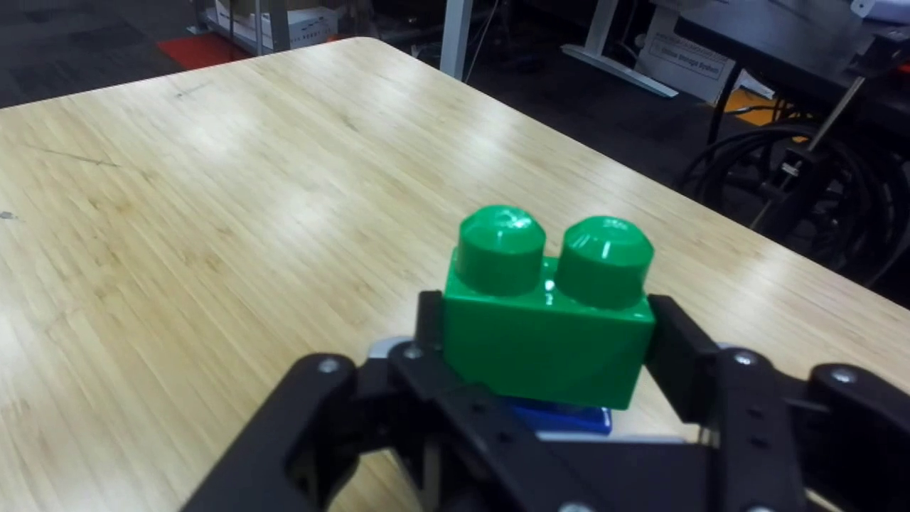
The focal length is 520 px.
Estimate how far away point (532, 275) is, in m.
0.152
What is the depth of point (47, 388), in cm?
20.1
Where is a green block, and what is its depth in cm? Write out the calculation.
Position in the image: (548, 318)
Edges: (445, 295), (653, 317)
Size in the image = √((653 - 445)² + (317 - 295)²) = 209 px
Actual size ≈ 6.0 cm
Depth = focal length · actual size / size in the image = 520 · 6.0 / 209 = 14.9 cm
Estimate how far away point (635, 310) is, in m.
0.151
